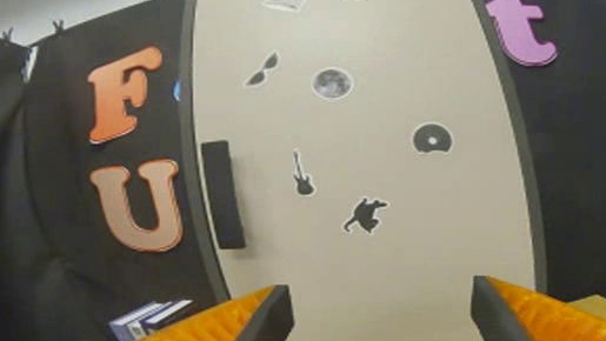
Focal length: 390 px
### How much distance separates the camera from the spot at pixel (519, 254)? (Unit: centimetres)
38.9

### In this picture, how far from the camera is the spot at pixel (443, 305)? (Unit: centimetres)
39.9

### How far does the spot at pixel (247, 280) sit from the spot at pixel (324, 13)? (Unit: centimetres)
38.7

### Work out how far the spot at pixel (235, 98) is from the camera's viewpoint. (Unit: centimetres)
45.7

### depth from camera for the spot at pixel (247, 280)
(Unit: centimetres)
43.7

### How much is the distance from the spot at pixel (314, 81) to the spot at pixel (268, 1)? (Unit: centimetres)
15.1

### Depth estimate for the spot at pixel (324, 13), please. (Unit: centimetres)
45.4

